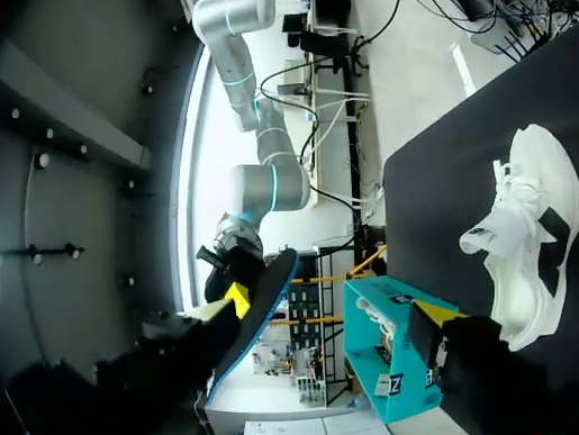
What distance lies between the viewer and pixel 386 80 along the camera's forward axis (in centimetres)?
215.6

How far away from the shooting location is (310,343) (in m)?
2.749

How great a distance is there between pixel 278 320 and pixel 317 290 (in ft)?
2.045

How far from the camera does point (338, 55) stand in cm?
252.9

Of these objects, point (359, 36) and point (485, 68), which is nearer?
point (485, 68)

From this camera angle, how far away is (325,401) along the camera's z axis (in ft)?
8.283

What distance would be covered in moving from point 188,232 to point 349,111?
3.121m

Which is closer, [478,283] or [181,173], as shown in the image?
[478,283]

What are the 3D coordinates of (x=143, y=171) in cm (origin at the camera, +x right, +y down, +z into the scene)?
(-210.7, -64.9, 287.4)

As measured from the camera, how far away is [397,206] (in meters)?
0.679

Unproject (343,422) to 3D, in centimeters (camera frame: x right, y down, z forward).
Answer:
(59.9, 270.4, 219.0)

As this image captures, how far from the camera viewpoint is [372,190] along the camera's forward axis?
2.871 metres

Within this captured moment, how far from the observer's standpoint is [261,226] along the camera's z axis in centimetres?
334.5

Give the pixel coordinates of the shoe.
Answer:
[528, 238]

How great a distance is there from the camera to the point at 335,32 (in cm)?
292.8

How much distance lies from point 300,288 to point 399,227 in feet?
7.667

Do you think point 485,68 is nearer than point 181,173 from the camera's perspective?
Yes

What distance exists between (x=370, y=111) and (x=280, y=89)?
48.63 inches
